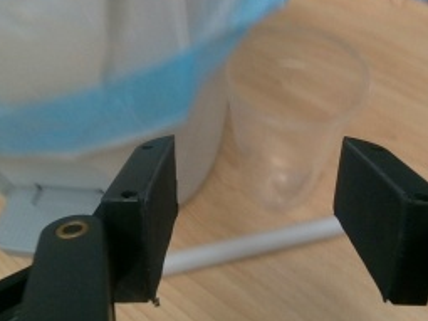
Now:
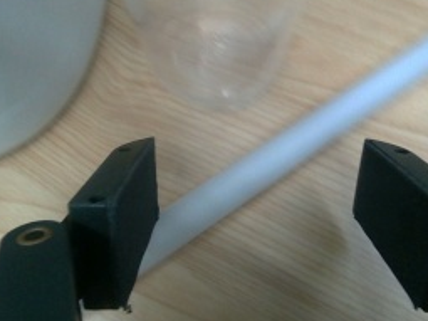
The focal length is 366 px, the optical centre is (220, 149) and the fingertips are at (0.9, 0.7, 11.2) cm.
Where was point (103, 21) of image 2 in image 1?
[218, 151]
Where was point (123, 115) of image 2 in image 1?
[220, 204]
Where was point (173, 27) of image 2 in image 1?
[255, 159]
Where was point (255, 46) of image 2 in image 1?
[300, 177]
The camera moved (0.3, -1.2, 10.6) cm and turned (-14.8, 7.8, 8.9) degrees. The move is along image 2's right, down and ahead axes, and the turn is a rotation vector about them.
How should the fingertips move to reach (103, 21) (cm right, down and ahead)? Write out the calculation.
Same point in image 1: (218, 151)
Lens distortion: small
Corrected for the turn = (218, 151) rotated by (14.8, -7.8, -8.9) degrees = (160, 59)
Disparity in x = 160 - 103 = 57 px
Pixels from centre = 160 - 220 = -60 px
Depth = (focal length × move right - pixels from centre × move ahead) / disparity = (366 × 0.3 - (-60) × 10.6) / 57 = (109.8 - (-636)) / 57 = 745.8 / 57 = 13.1 cm
Right of the camera = (x - centre x) × depth / focal length = (103 - 220) × 13.1 / 366 = -4.2 cm
Down from the camera = (y - centre y) × depth / focal length = (21 - 149) × 13.1 / 366 = -4.6 cm
Offset = (right, down, depth) - fingertips = (-4.2, -4.6, 13.1) - (0.9, 0.7, 11.2) = (-5.1, -5.3, 1.9) cm
If I closed now, would that point be between the fingertips? no
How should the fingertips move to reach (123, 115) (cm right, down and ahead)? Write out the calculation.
Same point in image 1: (220, 204)
Lens distortion: small
Corrected for the turn = (220, 204) rotated by (14.8, -7.8, -8.9) degrees = (171, 112)
Disparity in x = 171 - 123 = 48 px
Pixels from centre = 171 - 220 = -49 px
Depth = (focal length × move right - pixels from centre × move ahead) / disparity = (366 × 0.3 - (-49) × 10.6) / 48 = (109.8 - (-519.4)) / 48 = 629.2 / 48 = 13.1 cm
Right of the camera = (x - centre x) × depth / focal length = (123 - 220) × 13.1 / 366 = -3.5 cm
Down from the camera = (y - centre y) × depth / focal length = (115 - 149) × 13.1 / 366 = -1.2 cm
Offset = (right, down, depth) - fingertips = (-3.5, -1.2, 13.1) - (0.9, 0.7, 11.2) = (-4.4, -1.9, 1.9) cm
If I closed now, would that point be between the fingertips? no
